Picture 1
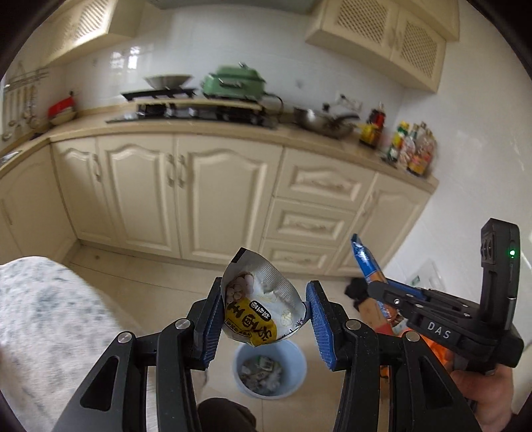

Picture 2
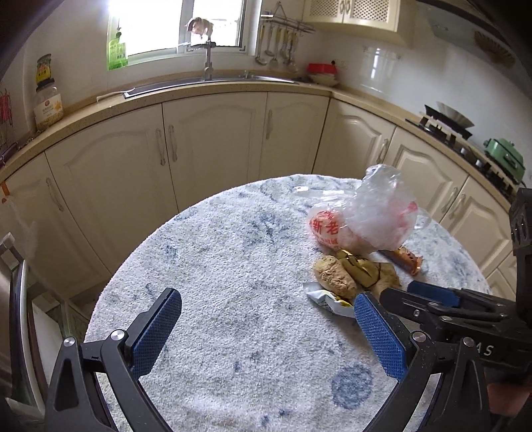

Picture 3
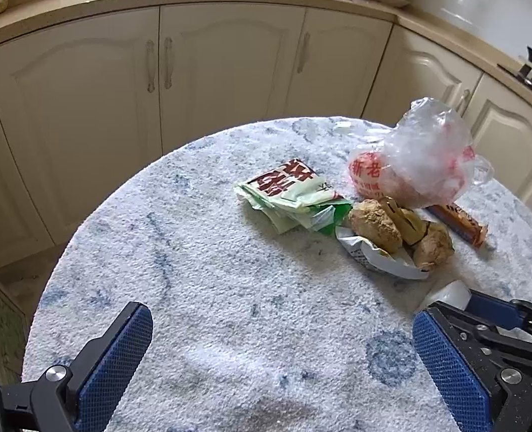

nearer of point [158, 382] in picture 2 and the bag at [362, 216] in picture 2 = Point [158, 382] in picture 2.
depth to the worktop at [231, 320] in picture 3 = 234 mm.
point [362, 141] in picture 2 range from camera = 962 mm.
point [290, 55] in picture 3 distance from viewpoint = 964 mm.
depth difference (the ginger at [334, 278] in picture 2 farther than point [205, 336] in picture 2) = 31 mm.
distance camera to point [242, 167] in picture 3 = 357 mm.
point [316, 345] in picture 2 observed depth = 172 mm.
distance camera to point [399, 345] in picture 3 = 235 mm.
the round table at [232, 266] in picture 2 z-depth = 225 mm.
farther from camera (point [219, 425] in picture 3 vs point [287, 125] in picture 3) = Point [287, 125] in picture 3.
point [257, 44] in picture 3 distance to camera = 878 mm.
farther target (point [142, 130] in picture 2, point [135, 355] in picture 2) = Point [142, 130] in picture 2.
